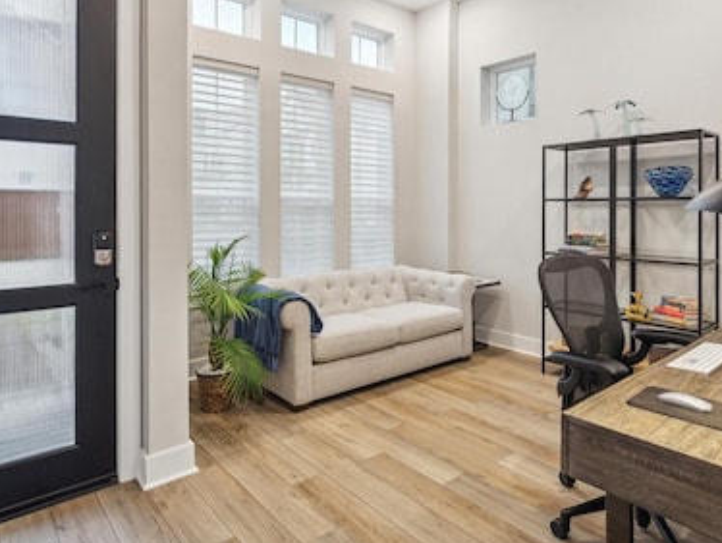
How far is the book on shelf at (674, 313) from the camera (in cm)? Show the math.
Opposite edges: (649, 309), (699, 312)
Real size ≈ 34.5 cm
Size in pixels = √((699 − 649)² + (312 − 309)²) = 50 px
Focal length ≈ 490 px
Depth = focal length × real size / size in pixels = 490 × 34.5 / 50 = 338.1 cm
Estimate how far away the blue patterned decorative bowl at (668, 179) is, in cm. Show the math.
Opposite edges: (644, 178), (693, 178)
Real size ≈ 33.8 cm
Size in pixels = 693 − 644 = 49 px
Depth = focal length × real size / size in pixels = 490 × 33.8 / 49 = 338.0 cm
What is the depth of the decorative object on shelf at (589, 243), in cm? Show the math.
Opposite edges: (564, 240), (609, 243)
Real size ≈ 36.2 cm
Size in pixels = √((609 − 564)² + (243 − 240)²) = 45 px
Depth = focal length × real size / size in pixels = 490 × 36.2 / 45 = 394.2 cm
